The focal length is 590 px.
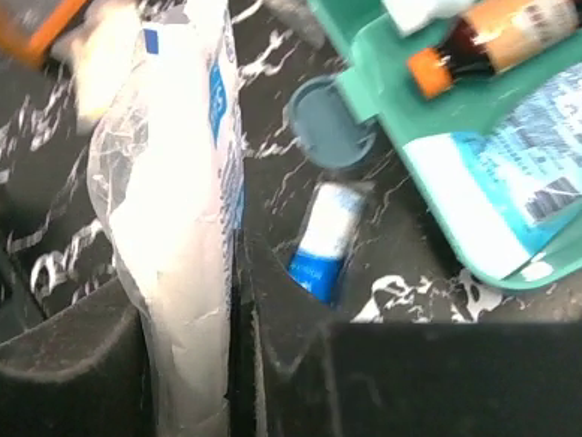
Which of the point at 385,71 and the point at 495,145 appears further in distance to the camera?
the point at 385,71

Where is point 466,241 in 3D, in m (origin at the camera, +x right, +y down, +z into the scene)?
(0.094, 0.012, 0.332)

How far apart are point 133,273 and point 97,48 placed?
1.353 feet

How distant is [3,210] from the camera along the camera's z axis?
0.487m

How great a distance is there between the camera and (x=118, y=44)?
1.470 ft

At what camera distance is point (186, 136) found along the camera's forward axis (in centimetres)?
8.8

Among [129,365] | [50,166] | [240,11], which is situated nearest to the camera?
[129,365]

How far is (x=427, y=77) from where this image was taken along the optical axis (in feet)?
1.151

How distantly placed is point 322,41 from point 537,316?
0.733 ft

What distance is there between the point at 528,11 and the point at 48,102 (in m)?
0.381

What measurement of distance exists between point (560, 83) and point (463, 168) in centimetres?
7.1

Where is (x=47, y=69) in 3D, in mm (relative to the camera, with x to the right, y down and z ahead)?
(-218, -133, 501)

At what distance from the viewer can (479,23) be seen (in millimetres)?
335

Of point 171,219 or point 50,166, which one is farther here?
point 50,166

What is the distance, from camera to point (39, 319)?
17.89 inches

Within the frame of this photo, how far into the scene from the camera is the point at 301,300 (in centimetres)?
9.6

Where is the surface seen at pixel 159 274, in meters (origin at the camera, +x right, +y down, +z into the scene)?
(-0.021, 0.009, 0.093)

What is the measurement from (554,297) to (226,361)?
0.289 metres

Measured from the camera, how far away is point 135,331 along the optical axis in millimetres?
84

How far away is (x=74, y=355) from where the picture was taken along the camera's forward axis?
0.224ft

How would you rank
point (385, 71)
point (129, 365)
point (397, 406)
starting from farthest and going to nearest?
1. point (385, 71)
2. point (129, 365)
3. point (397, 406)

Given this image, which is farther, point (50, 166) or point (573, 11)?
point (50, 166)

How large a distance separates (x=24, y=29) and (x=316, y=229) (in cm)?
34.5
